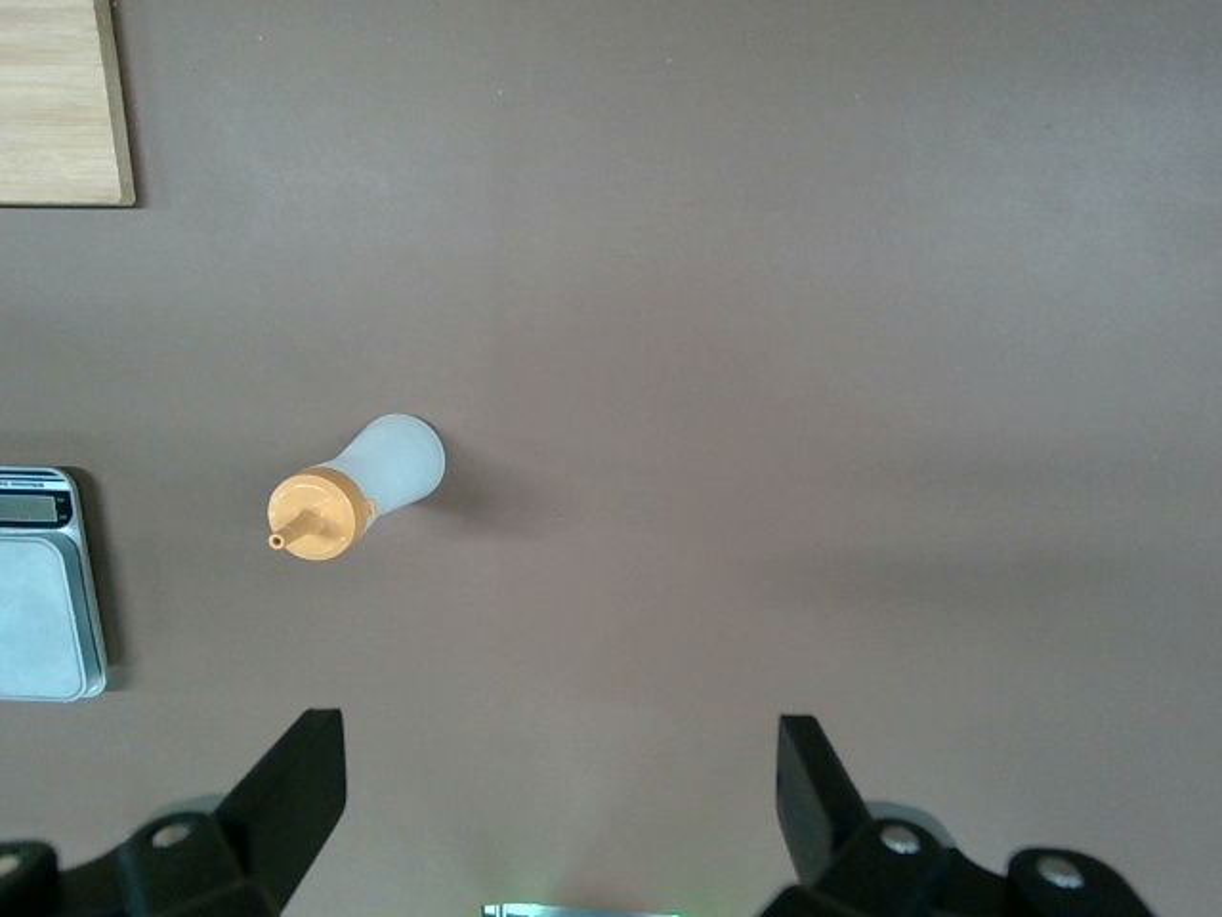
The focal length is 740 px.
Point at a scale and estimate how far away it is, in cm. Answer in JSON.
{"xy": [52, 654], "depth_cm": 60.4}
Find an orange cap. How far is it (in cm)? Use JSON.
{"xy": [319, 511], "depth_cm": 42.4}
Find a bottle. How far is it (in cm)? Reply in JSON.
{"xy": [392, 467], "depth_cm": 49.2}
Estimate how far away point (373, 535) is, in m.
0.601
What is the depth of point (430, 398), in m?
0.571
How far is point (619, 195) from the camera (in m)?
0.528
